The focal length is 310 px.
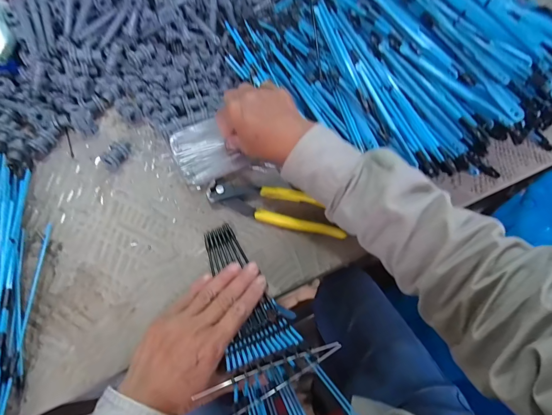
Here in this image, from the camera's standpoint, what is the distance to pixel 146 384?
0.259 metres

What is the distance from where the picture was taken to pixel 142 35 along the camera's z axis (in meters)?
0.467

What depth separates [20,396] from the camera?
0.275 metres

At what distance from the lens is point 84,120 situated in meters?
0.400

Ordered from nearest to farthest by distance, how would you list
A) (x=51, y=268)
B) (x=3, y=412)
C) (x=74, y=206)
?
(x=3, y=412) < (x=51, y=268) < (x=74, y=206)

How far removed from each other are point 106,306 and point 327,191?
0.814 feet

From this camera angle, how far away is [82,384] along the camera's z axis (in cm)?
28.7

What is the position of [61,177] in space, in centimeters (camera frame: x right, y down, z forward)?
(-26.4, -3.7, 38.7)

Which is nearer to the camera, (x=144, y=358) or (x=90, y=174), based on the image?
(x=144, y=358)

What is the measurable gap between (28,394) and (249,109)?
1.086ft

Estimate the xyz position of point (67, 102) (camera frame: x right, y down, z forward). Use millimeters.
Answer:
(-279, -140, 420)

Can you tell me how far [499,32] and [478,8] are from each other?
0.037 metres

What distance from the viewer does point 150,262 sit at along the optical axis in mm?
341

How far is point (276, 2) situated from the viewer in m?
0.510

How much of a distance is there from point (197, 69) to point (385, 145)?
0.275m

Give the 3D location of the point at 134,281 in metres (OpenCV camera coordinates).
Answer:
(-0.149, 0.077, 0.329)

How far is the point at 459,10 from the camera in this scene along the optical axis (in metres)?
0.359

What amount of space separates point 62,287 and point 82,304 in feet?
0.100

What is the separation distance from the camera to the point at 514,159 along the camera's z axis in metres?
0.422

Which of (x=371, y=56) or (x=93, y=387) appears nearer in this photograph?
(x=93, y=387)

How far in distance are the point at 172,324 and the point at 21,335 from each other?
0.477 feet

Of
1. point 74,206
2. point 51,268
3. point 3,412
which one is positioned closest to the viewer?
point 3,412

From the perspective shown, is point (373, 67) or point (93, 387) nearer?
point (93, 387)
